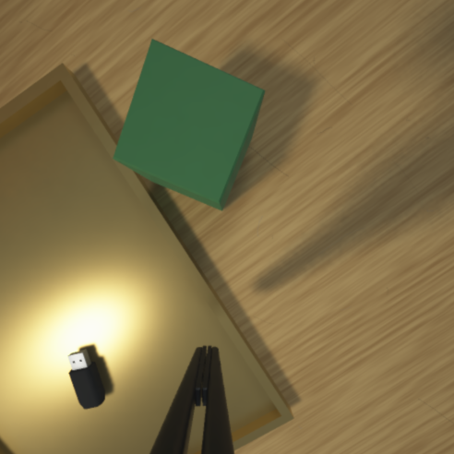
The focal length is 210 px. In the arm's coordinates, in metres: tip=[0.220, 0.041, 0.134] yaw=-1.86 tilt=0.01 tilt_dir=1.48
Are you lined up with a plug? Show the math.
Plug: pixel (86, 380)
Spot straight below the gripper: (212, 319)
Offset right in the image ≈ -0.093 m
Offset up in the image ≈ -0.042 m
Image right, in the arm's axes = (cos(yaw), sin(yaw)) = (cos(-1.86), sin(-1.86)) = (-0.285, -0.958)
Image up, in the arm's axes = (-sin(yaw), cos(yaw)) = (0.958, -0.285)
Move = offset right * image right + offset up * image up = -0.093 * (-0.285, -0.958) + (-0.042) * (0.958, -0.285) = (-0.014, 0.101) m
New position = tip + move = (0.220, 0.041) + (-0.014, 0.101) = (0.206, 0.142) m
Distance to move = sqrt((-0.014)^2 + 0.101^2) = 0.102 m
Lined up (within 0.02 m)? 0.102 >= 0.02, so no
